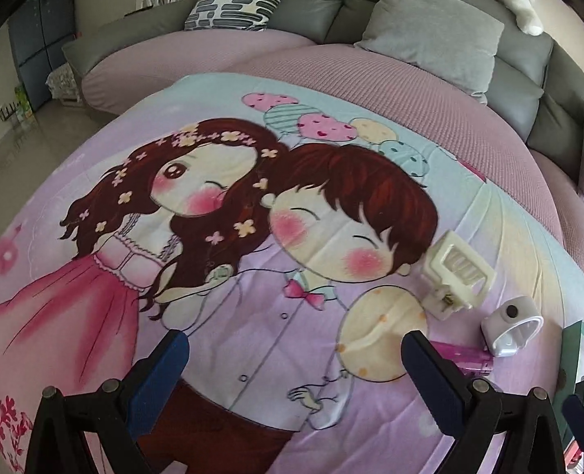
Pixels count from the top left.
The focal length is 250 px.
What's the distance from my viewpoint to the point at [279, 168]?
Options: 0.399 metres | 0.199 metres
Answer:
0.199 metres
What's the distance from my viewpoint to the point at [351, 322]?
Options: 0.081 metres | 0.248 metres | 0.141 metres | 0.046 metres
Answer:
0.141 metres
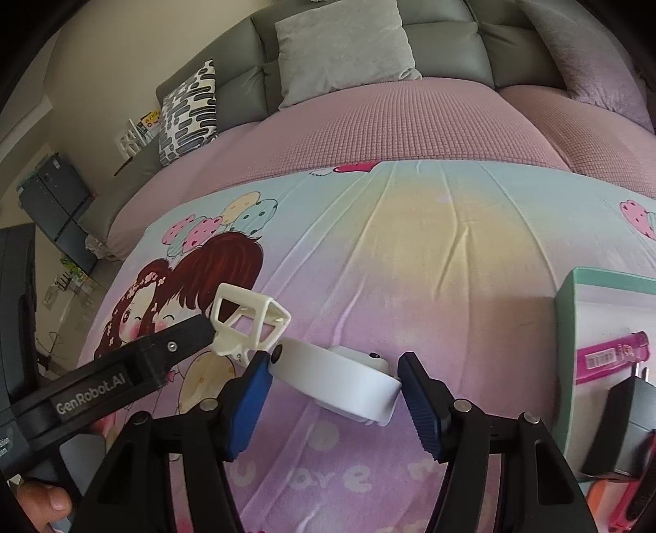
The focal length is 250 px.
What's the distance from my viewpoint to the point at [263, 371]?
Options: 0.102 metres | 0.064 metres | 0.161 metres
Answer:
0.102 metres
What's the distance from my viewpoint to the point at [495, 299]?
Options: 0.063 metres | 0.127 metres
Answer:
0.127 metres
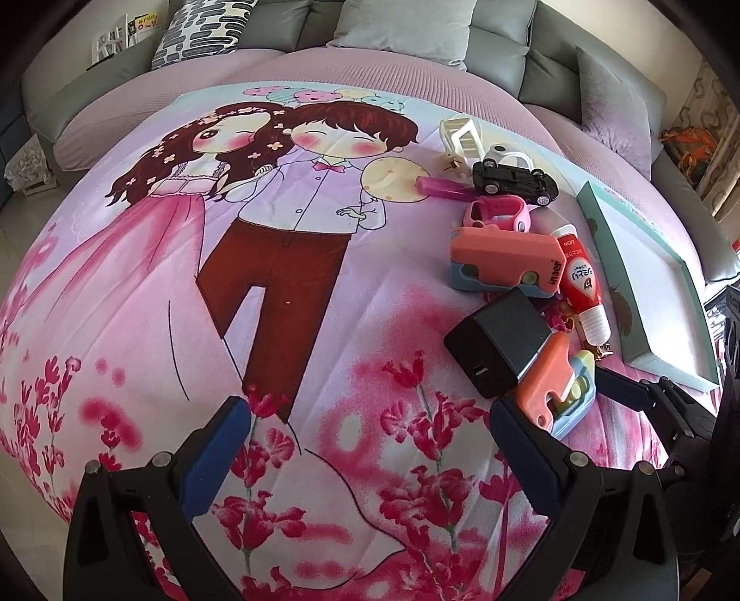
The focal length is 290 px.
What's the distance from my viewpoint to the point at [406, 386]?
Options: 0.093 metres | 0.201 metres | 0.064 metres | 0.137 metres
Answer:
0.137 metres
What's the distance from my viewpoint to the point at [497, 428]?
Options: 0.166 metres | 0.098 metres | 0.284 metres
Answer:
0.098 metres
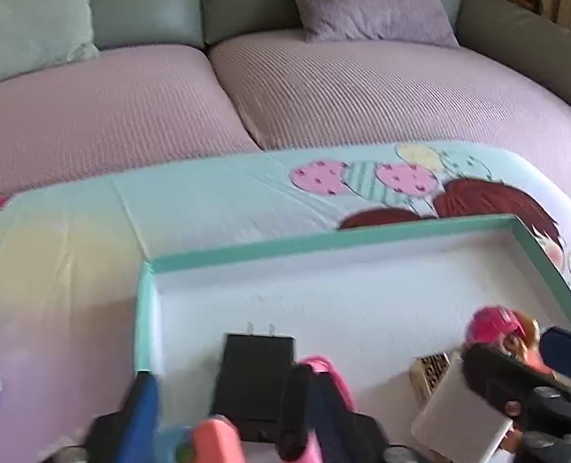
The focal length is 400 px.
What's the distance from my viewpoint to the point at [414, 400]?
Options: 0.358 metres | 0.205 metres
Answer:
0.205 metres
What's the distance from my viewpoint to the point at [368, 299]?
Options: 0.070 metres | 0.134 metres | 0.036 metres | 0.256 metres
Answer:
0.256 metres
